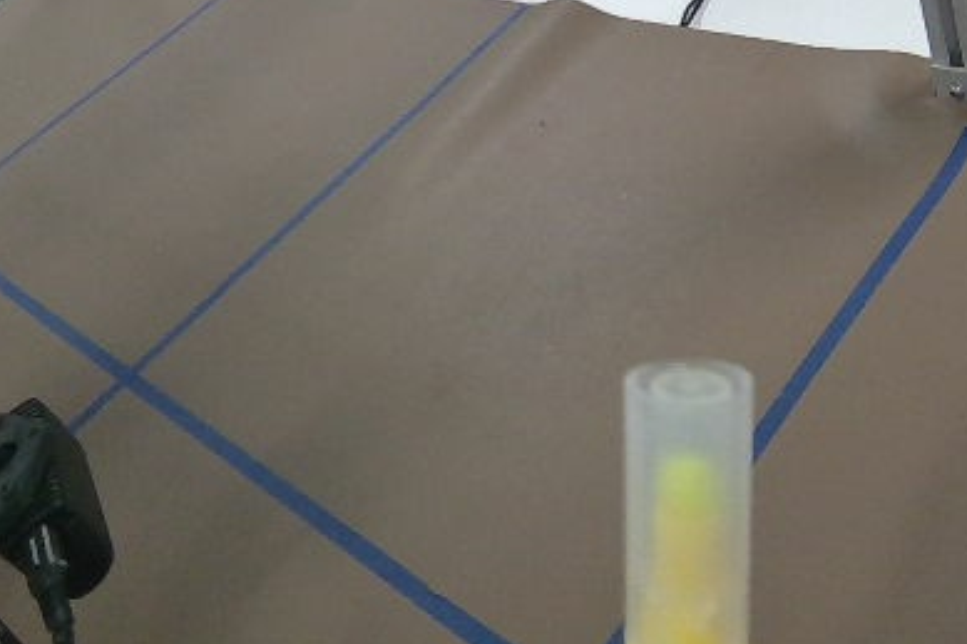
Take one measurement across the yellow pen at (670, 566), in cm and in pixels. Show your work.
Actual size ≈ 1.5 cm
Edge pixels: (627, 566), (747, 566)
Size in pixels = 747 - 627 = 120 px
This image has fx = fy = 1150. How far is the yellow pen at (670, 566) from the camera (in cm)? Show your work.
Depth = focal length × actual size / size in pixels = 1150 × 1.5 / 120 = 14.4 cm
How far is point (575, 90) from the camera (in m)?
0.79
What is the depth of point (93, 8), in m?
1.25
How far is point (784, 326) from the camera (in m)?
0.56
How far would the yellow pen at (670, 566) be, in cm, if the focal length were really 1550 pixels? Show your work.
Depth = focal length × actual size / size in pixels = 1550 × 1.5 / 120 = 19.4 cm
